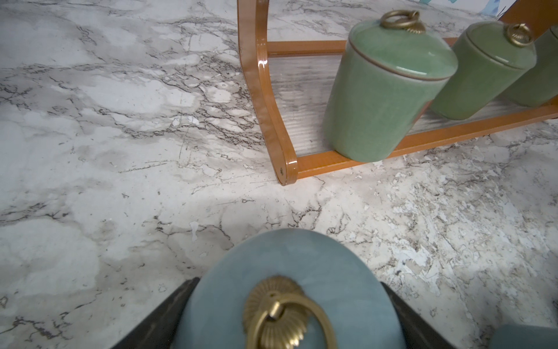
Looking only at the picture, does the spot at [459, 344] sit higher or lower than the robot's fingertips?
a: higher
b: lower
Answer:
b
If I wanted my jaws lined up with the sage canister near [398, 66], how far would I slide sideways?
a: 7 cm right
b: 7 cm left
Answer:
a
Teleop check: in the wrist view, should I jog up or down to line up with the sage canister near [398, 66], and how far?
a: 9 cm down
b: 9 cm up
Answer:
b
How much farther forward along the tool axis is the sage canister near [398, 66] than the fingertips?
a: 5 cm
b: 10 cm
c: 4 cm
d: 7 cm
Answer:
d
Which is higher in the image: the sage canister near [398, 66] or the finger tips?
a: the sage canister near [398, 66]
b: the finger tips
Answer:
a
